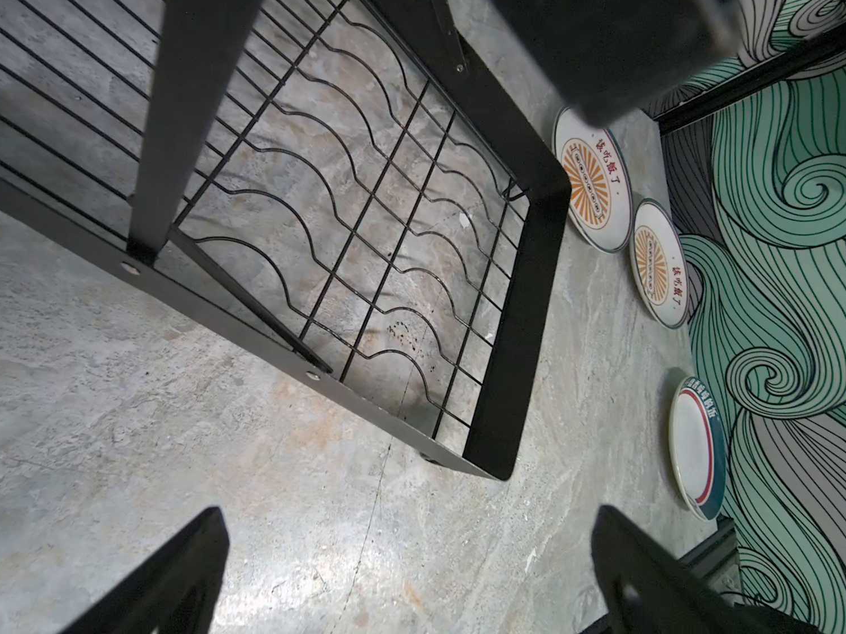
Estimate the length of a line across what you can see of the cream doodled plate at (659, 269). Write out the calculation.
True size ≈ 20.0 cm
Edge pixels: (643, 200), (673, 328)
Apparent size = √((673 - 643)² + (328 - 200)²) = 131 px
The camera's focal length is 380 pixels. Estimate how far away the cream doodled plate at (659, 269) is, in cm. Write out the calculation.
Depth = focal length · true size / apparent size = 380 · 20.0 / 131 = 58.0 cm
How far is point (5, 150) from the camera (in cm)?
18.7
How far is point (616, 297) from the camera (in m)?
0.55
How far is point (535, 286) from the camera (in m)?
0.34
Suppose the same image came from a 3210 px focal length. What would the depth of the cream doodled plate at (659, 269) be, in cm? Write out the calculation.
Depth = focal length · true size / apparent size = 3210 · 20.0 / 131 = 490.1 cm
